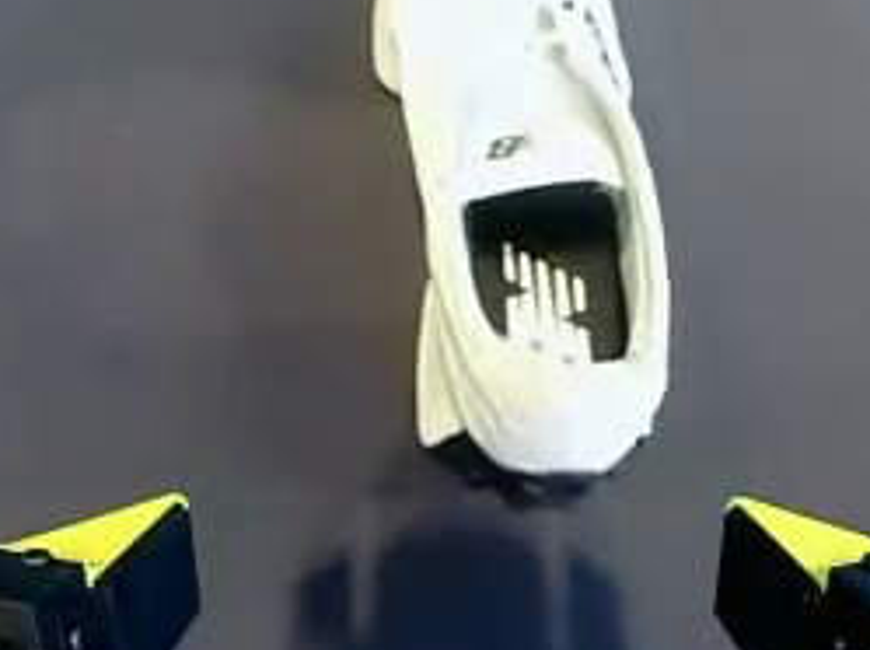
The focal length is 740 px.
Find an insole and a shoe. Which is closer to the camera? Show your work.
Insole: at (539, 242), depth ≈ 27.3 cm
Shoe: at (539, 372), depth ≈ 19.7 cm
Depths: 19.7 < 27.3
Answer: shoe
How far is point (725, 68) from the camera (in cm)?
34.7
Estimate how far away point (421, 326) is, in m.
0.29
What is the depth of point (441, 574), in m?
0.27
